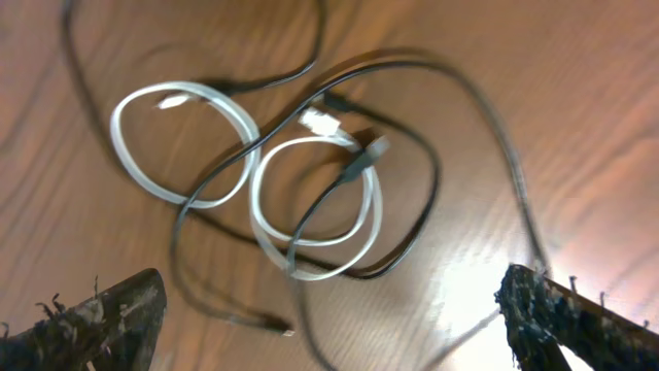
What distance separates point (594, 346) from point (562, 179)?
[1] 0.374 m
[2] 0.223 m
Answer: 2
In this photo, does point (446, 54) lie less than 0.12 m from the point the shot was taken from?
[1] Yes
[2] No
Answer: 2
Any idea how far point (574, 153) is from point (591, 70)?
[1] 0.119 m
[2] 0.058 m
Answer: 2
